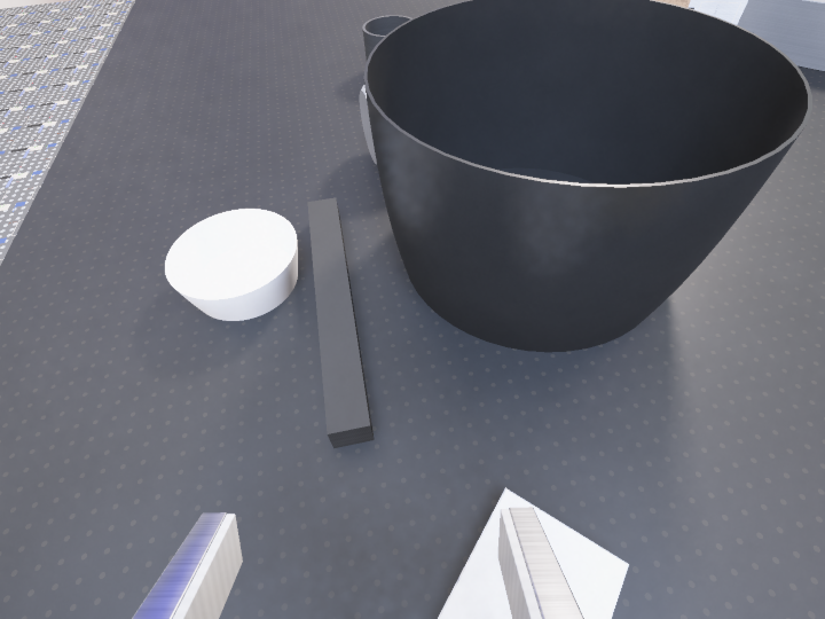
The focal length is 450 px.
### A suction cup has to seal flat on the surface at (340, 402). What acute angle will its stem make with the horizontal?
90 deg

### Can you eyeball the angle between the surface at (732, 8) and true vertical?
0 deg

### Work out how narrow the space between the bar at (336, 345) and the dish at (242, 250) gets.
0.01 m

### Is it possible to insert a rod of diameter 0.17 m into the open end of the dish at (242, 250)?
no

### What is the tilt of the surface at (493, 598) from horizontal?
0 deg

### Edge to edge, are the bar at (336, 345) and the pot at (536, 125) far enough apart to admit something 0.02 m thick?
yes

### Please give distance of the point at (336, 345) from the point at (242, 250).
0.15 m

